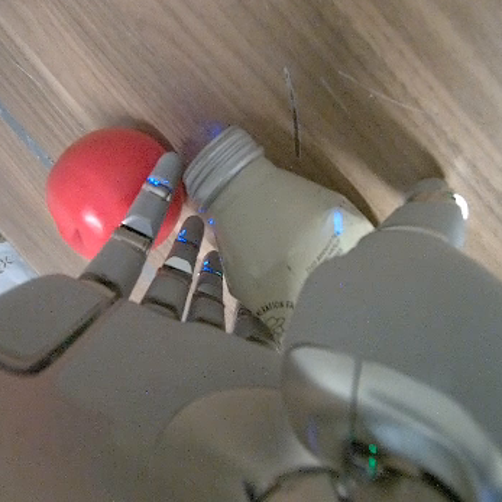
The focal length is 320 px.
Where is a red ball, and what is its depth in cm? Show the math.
Pixel: (104, 167)
Opposite edges: (61, 235), (128, 129)
Size in the image = sqrt((128 - 61)^2 + (235 - 129)^2) = 125 px
Real size: about 6.1 cm
Distance from the camera = focal length * real size / size in the image = 320 * 6.1 / 125 = 15.6 cm
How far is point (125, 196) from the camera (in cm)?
15.1
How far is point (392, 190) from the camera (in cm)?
13.0
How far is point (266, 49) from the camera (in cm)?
13.0
